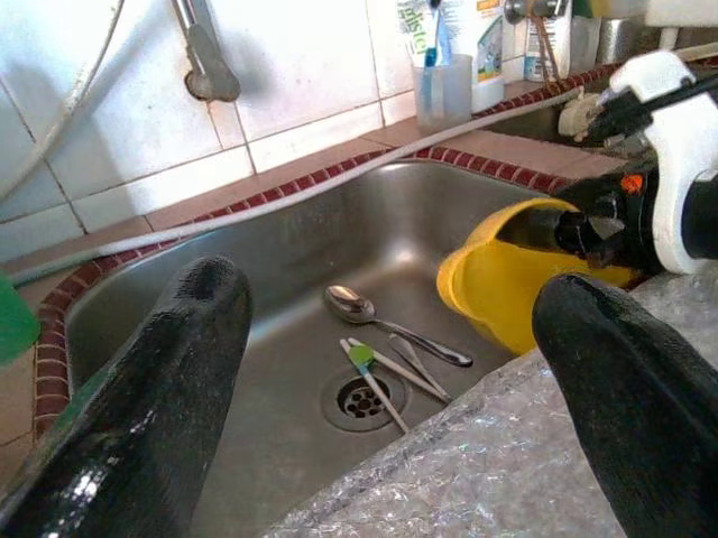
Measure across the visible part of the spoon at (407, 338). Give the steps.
Real span ≈ 16.8 cm
Edges: (325, 292), (453, 365)
Apparent span = √((453 − 325)² + (365 − 292)²) = 147 px
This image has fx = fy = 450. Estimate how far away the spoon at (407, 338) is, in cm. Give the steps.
Depth = focal length × real span / apparent span = 450 × 16.8 / 147 = 51.4 cm
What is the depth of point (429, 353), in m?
0.465
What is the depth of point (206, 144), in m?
0.495
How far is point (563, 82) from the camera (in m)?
0.670
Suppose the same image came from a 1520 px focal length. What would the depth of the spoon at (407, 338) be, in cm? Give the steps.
Depth = focal length × real span / apparent span = 1520 × 16.8 / 147 = 173.7 cm
